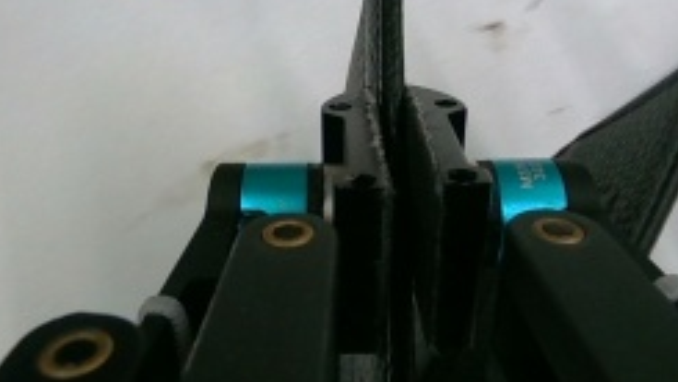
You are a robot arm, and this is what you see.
Along the camera's viewing axis, the spot at pixel (665, 73) is 21.7 centimeters out.
The estimated depth of the spot at pixel (629, 20) from the camera is 22.7 centimeters.
The spot at pixel (106, 341) is at a depth of 6.2 centimeters.
The distance from the camera to the spot at pixel (117, 189) is 20.6 centimeters.
